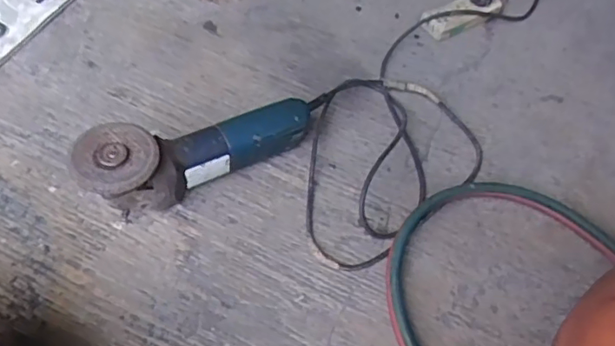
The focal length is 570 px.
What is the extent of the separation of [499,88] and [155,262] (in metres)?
0.56

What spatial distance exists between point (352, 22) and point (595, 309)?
2.415ft

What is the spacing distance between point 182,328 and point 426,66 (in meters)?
0.54

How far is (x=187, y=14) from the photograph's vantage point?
89.8cm

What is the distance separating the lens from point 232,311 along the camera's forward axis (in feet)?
2.05

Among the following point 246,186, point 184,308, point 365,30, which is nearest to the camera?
point 184,308

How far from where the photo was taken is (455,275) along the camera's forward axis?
0.67 metres

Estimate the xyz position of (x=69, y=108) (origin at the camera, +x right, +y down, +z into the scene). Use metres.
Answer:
(-0.321, -0.087, 0.771)

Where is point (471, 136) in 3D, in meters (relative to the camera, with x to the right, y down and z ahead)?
(0.229, -0.051, 0.802)

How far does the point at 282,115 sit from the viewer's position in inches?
28.14

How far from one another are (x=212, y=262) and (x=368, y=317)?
18.7 centimetres

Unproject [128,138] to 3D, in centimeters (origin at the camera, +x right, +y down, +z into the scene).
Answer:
(-19.5, -3.7, 62.4)

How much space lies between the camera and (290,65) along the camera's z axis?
84.8 centimetres

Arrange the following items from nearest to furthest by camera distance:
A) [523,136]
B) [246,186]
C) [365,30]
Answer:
[246,186] → [523,136] → [365,30]

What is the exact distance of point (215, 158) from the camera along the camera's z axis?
67.2 cm

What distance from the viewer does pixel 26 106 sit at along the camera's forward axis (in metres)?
0.77

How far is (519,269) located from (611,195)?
0.20m

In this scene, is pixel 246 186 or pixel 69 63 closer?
pixel 246 186

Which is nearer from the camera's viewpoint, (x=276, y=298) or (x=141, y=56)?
(x=276, y=298)

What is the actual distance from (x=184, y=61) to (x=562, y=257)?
57.6 cm

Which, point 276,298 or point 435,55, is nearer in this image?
point 276,298

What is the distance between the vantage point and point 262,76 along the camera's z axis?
83.5cm

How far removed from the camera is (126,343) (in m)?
0.59
